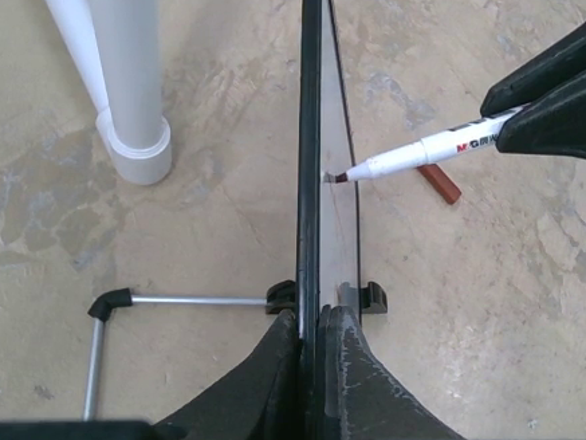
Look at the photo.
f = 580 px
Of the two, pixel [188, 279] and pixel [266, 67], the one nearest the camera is pixel [188, 279].
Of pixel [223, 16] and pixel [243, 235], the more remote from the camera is pixel [223, 16].
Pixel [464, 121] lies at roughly 42cm from the camera.
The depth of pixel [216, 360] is 34cm.
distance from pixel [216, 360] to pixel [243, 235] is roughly 8cm
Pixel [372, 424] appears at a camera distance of 8cm.
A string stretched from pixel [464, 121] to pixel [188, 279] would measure 23cm.
